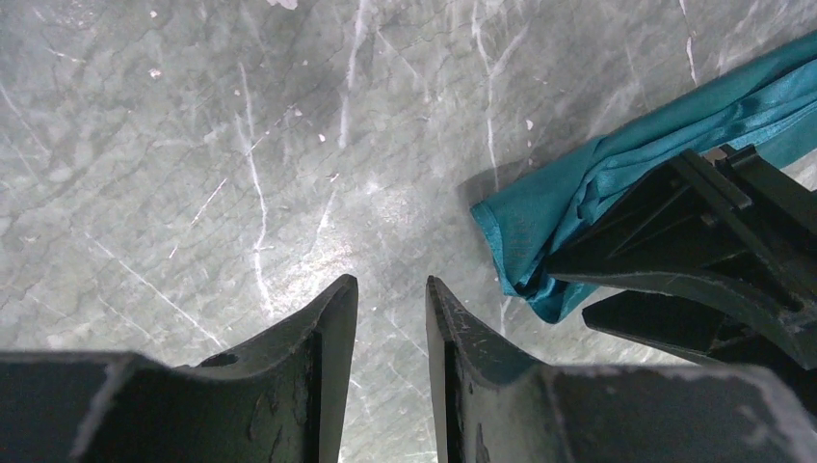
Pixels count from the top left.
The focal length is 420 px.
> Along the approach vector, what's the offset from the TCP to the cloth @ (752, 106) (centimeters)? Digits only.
12.9
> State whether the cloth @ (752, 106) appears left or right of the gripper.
right
